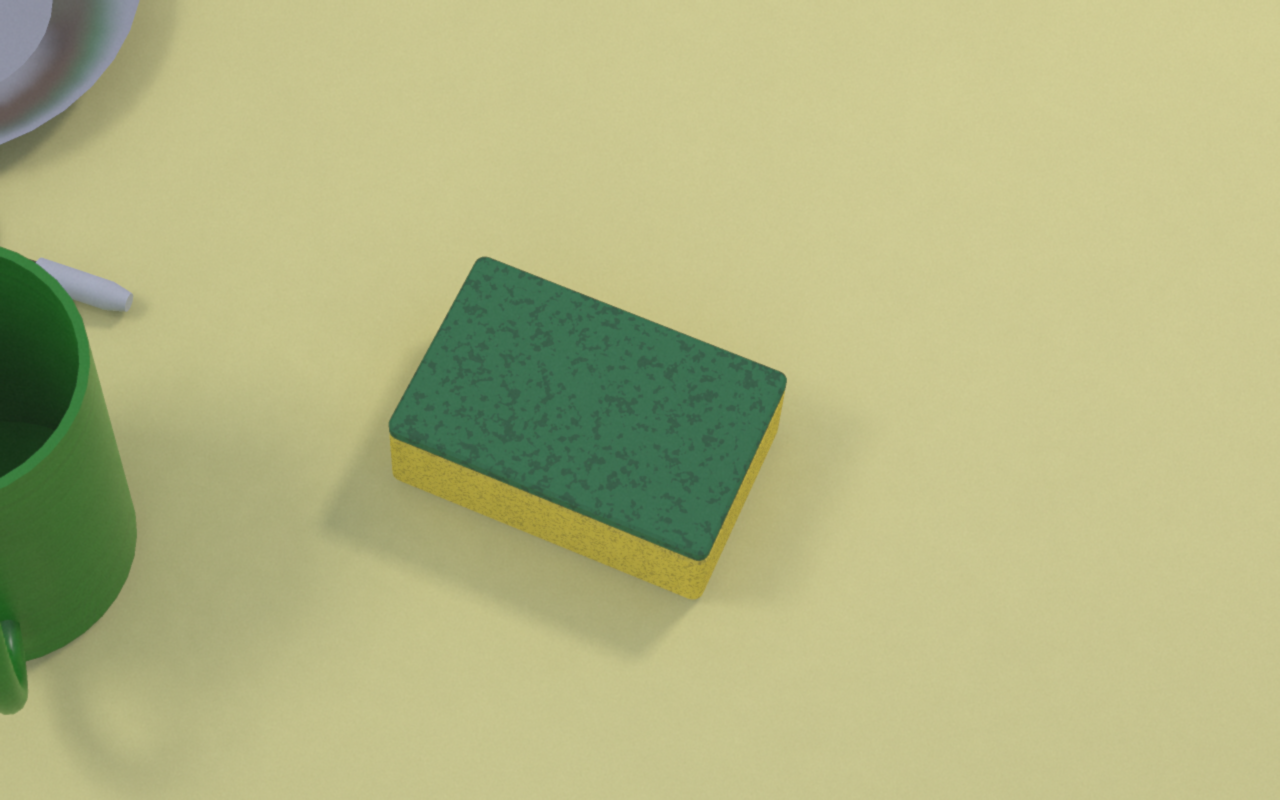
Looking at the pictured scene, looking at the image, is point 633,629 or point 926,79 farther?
point 926,79

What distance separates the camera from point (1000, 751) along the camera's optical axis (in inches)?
32.67

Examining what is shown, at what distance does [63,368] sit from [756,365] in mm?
211

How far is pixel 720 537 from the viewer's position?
0.835 meters

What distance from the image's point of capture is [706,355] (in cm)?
85.1

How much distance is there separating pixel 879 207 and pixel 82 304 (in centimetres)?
26.6

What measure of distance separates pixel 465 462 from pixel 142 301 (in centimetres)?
13.5

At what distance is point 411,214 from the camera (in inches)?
35.91

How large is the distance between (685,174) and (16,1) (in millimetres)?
238

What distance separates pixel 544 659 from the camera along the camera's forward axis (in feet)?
2.749

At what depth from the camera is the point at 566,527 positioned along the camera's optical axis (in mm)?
840

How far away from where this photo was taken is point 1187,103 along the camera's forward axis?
0.947 m

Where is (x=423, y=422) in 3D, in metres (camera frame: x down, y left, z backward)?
(0.007, 0.066, -0.835)

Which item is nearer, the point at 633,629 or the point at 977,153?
the point at 633,629

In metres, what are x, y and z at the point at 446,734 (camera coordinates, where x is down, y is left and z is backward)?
(0.101, 0.058, -0.825)

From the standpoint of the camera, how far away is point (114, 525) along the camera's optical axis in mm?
813

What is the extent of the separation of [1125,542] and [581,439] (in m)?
0.177

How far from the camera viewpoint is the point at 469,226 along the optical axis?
91.1 centimetres

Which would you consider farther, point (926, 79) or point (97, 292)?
point (926, 79)

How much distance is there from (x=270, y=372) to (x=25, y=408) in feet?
0.259

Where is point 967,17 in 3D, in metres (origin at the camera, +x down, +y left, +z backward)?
(-0.135, -0.115, -0.961)
